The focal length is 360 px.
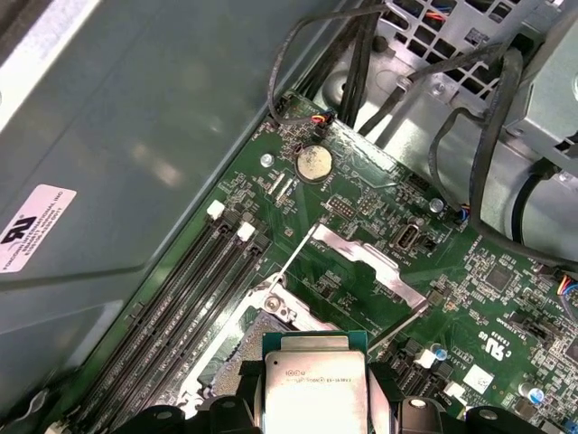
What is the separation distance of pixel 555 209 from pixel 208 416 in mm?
225

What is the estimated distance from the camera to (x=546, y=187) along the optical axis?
21.5cm

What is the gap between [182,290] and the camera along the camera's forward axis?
204 mm

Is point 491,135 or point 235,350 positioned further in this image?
point 235,350

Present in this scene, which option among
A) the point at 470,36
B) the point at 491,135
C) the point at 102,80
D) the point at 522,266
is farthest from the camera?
the point at 522,266

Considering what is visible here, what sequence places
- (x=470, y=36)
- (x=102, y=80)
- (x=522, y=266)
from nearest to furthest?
(x=102, y=80), (x=470, y=36), (x=522, y=266)

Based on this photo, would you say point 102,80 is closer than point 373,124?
Yes

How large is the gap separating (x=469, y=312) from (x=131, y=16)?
0.207 meters

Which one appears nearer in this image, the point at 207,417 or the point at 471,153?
the point at 207,417

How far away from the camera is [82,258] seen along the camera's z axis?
0.445 ft

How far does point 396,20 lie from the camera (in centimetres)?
20.1

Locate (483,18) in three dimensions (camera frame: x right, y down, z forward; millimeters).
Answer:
(92, -96, 166)

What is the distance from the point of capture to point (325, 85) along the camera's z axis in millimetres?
229

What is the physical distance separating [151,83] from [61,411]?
201mm

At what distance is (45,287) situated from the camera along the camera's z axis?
0.126 metres

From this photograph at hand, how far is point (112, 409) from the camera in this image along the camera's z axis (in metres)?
0.203

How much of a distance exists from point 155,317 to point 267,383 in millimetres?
91

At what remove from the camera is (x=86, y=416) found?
20.1 centimetres

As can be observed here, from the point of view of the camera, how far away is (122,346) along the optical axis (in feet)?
0.673

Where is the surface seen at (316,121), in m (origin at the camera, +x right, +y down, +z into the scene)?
(0.015, -0.053, 0.190)

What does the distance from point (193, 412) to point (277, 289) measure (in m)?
0.083

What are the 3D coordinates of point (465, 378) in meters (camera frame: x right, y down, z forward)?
(0.099, 0.087, 0.197)

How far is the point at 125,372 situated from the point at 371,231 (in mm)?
164
